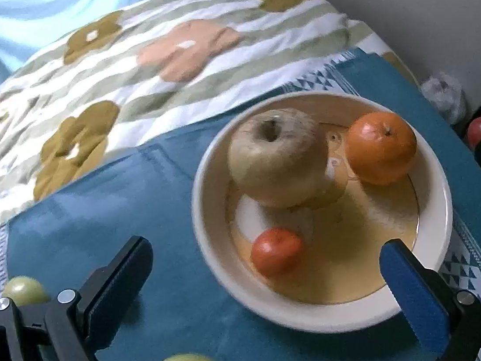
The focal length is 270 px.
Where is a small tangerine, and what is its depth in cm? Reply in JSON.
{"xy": [277, 251], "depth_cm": 16.3}
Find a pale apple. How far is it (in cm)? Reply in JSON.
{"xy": [278, 161], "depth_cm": 16.9}
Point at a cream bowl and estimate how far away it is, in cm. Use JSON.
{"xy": [443, 209], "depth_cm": 17.6}
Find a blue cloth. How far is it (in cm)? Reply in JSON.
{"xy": [163, 200], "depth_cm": 22.8}
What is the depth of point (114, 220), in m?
0.219
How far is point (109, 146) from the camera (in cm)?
48.5
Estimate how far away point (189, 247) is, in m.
0.204
